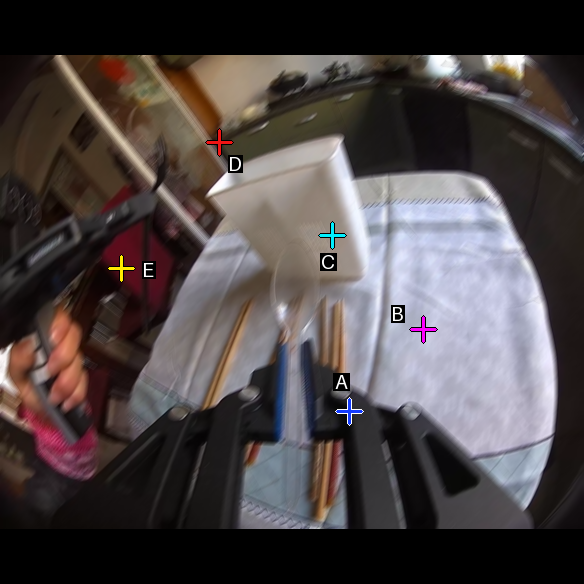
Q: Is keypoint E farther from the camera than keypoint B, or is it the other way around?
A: keypoint E
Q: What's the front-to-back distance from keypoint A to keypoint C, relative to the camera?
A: roughly 5.5 inches
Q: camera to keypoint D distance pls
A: roughly 50.7 inches
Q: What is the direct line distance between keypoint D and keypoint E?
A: roughly 44.4 inches
